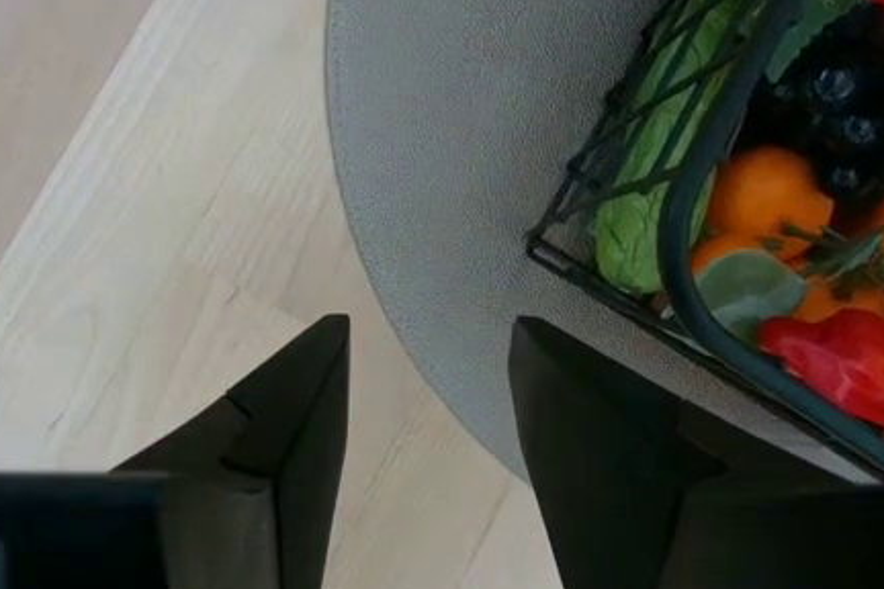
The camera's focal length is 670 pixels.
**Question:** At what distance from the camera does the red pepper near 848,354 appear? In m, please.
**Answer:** 0.172 m.

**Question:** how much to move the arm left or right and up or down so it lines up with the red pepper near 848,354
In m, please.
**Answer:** 0.115 m right and 0.031 m down.

